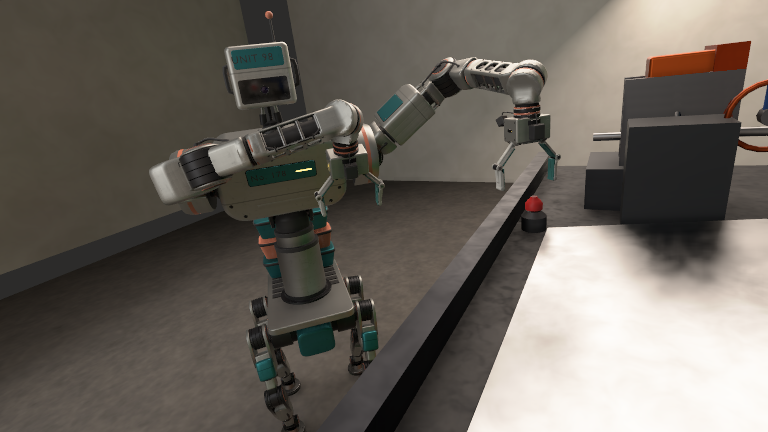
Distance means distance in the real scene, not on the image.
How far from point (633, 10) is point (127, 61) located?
5.38 m

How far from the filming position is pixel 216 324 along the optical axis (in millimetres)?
2412

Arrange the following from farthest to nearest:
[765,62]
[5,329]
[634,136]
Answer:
[765,62], [5,329], [634,136]

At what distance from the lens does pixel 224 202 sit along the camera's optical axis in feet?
3.97

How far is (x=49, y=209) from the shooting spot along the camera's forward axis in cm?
399.7

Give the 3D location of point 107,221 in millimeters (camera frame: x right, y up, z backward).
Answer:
(-3184, -63, -4470)

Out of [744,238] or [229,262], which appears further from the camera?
[229,262]

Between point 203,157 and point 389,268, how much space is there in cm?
210.9

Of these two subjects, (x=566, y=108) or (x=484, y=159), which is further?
(x=484, y=159)

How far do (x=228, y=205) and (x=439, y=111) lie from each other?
12.854 ft

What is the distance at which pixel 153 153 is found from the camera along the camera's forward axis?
487.4cm

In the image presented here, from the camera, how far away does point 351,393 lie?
481 mm

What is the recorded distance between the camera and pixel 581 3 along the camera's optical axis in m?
3.71

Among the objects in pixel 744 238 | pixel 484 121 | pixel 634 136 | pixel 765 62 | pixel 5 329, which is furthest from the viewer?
pixel 484 121

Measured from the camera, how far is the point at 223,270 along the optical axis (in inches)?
125.12

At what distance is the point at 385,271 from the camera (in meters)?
2.82

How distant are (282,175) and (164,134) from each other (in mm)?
4613

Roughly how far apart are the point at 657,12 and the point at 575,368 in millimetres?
4182

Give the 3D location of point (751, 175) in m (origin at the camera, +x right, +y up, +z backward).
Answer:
(1.181, 0.130, -1.247)

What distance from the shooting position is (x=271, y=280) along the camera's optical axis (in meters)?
1.65

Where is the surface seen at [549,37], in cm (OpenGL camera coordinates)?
(167.5, 180.7, -392.9)

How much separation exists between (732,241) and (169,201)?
1.23 metres
